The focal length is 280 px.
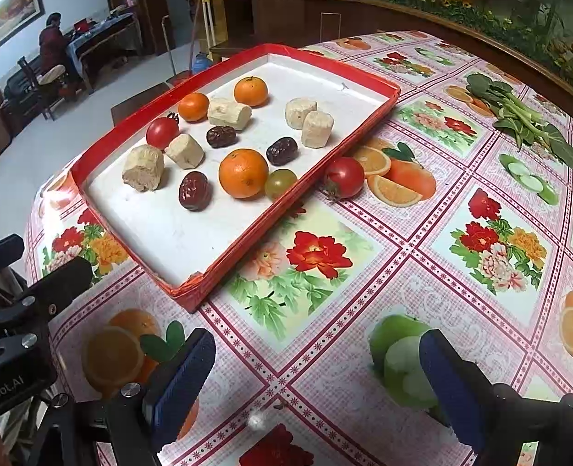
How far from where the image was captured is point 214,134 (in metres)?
0.23

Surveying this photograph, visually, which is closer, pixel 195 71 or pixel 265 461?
pixel 265 461

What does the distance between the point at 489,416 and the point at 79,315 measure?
0.23 metres

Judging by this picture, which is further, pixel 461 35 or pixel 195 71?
pixel 195 71

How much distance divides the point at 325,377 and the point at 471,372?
8.8 centimetres

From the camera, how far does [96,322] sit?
154mm

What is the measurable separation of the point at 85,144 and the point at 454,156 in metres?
2.41

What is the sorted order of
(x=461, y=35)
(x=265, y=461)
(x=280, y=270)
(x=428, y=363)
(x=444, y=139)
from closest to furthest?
(x=428, y=363) < (x=265, y=461) < (x=280, y=270) < (x=444, y=139) < (x=461, y=35)

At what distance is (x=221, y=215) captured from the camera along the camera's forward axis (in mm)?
201

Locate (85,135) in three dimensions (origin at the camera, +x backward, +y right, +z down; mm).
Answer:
(-1827, -1707, -849)

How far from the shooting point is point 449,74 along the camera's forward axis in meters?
0.37

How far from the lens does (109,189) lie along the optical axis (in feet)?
0.75

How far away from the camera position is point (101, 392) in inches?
4.89

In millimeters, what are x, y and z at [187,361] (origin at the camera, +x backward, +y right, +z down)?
(-84, -34, 42)

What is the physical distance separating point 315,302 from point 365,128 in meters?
0.15

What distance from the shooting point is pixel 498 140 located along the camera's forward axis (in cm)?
25.9

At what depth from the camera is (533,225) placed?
18.6cm

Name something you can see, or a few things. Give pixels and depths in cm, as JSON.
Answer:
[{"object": "stray tomato", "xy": [343, 177], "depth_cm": 19.2}, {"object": "red tray", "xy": [271, 219], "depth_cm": 17.6}]
